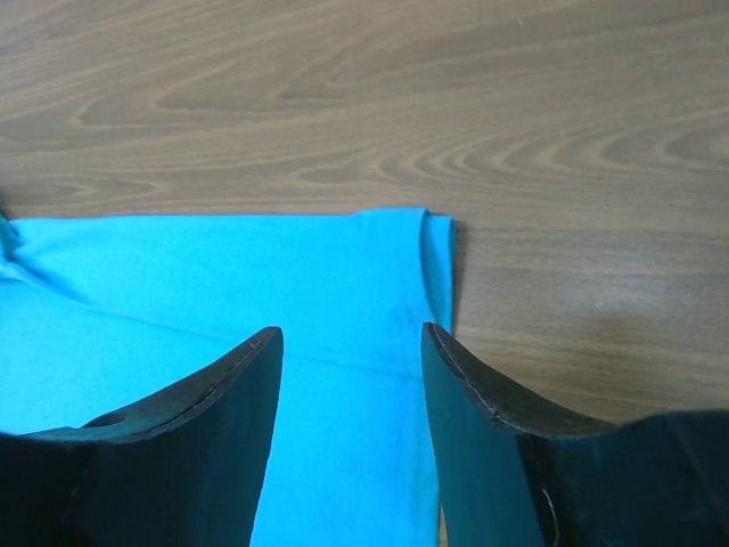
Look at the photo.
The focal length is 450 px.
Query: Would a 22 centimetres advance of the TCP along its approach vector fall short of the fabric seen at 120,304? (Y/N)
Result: N
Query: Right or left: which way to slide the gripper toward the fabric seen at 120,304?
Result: left
